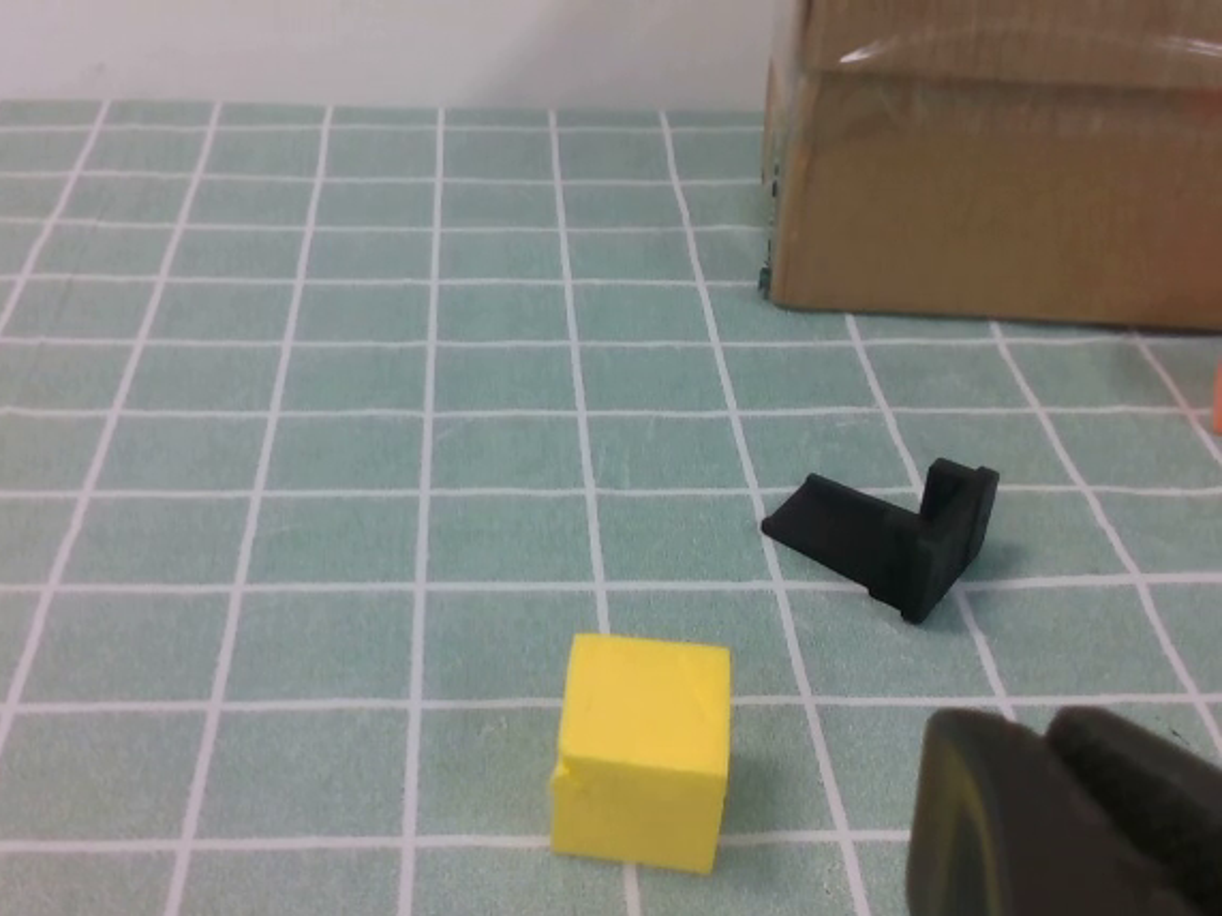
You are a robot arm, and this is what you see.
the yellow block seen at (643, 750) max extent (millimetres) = 48
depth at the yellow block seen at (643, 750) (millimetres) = 260
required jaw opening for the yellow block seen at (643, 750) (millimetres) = 34
